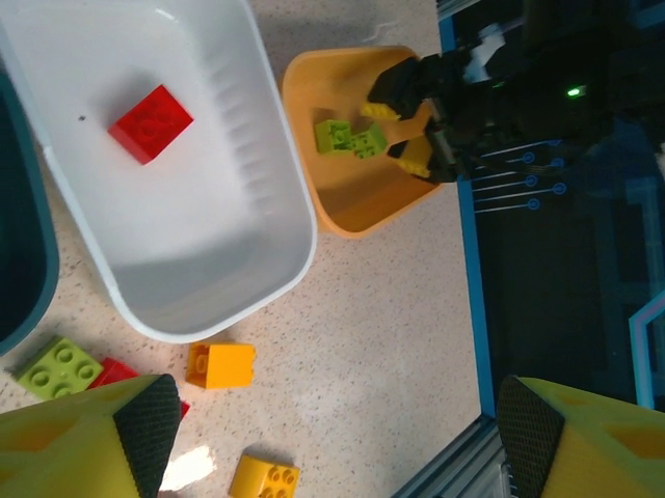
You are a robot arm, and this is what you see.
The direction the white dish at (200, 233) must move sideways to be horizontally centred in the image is right.
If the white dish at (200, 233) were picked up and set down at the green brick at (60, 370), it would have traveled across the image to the left.
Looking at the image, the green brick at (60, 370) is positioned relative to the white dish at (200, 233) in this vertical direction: down.
